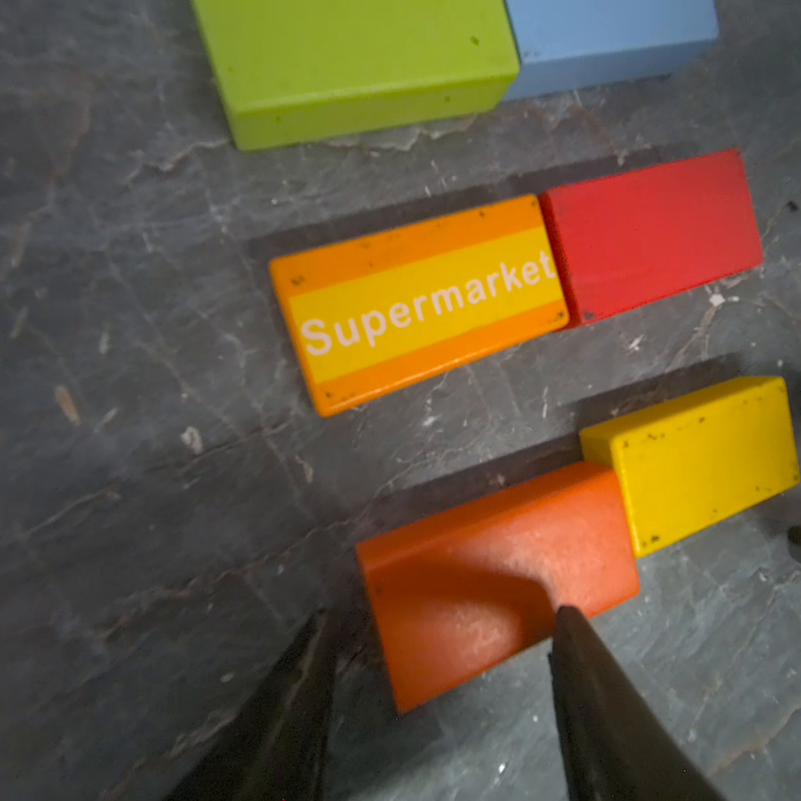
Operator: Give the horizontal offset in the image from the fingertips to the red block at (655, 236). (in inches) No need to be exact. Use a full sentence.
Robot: The left/right displacement of the red block at (655, 236) relative to the tool tip is 2 inches right.
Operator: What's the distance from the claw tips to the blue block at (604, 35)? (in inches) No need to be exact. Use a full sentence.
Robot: The blue block at (604, 35) is located 5 inches from the end effector's fingertips.
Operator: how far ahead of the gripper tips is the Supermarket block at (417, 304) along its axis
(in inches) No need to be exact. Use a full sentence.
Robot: The gripper's remaining advance to be level with the Supermarket block at (417, 304) is 1 inch.
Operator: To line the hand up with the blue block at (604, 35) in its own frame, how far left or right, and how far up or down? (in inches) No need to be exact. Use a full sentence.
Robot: Aligning the claw with the blue block at (604, 35) in the gripper's own frame takes 1 inch right and 4 inches up.
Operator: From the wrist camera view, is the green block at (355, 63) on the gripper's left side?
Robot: Yes.
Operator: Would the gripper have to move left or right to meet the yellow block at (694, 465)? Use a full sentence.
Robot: In this image, the yellow block at (694, 465) sits on the gripper's right.
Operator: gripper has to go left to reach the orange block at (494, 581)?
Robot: No.
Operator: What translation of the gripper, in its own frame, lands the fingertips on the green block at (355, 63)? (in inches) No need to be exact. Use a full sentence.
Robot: In the gripper's own frame, the offset from the fingertips to the green block at (355, 63) is 1 inch left, 4 inches up and 2 inches forward.
